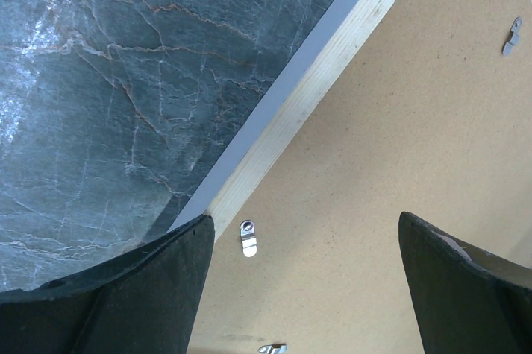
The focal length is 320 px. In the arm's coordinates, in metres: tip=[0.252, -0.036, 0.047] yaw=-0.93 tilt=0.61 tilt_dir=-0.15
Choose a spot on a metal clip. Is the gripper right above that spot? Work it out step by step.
Metal clip: pixel (246, 229)
Going straight down, the gripper lands at: (276, 188)
Gap right in the image ≈ -0.019 m
Gap up in the image ≈ -0.020 m
Image right, in the arm's axes = (cos(yaw), sin(yaw)) = (cos(-0.93), sin(-0.93)) = (0.598, -0.802)
Image up, in the arm's axes = (-sin(yaw), cos(yaw)) = (0.802, 0.598)
Move = gap right × image right + gap up × image up = -0.019 × (0.598, -0.802) + (-0.020) × (0.802, 0.598) = (-0.027, 0.003) m
Goal = tip + move = (0.252, -0.036) + (-0.027, 0.003) = (0.225, -0.033) m
Length of the move = √((-0.027)² + 0.003²) = 0.027 m
Lined up (within 0.02 m)? 0.027 ≥ 0.02, so no
